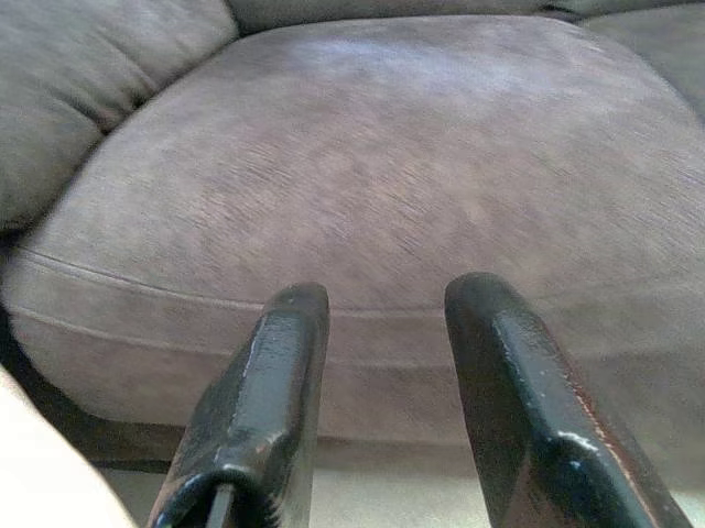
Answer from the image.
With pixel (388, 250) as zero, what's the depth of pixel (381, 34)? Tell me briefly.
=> 0.209 m more distance.
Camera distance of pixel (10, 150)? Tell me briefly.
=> That's 0.278 m.
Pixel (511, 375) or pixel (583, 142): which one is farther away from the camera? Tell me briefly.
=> My answer is pixel (583, 142).
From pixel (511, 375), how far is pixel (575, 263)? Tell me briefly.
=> Straight line: 0.228 m.
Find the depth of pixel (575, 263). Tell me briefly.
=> Approximately 0.264 m.
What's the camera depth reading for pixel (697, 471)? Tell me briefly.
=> That's 0.361 m.
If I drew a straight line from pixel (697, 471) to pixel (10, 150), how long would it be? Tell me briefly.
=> It comes to 0.562 m.
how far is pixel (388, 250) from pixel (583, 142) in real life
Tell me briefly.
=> Estimated: 0.155 m.
